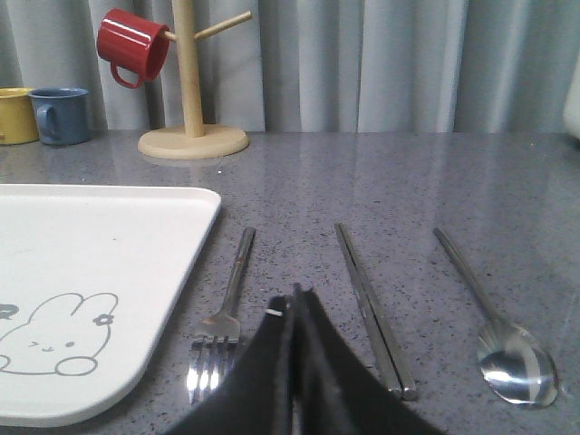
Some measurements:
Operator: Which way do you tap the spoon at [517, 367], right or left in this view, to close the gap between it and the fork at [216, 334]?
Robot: left
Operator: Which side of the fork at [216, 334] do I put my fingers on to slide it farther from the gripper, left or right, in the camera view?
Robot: right
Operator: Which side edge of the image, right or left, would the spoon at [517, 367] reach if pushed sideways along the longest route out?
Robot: left
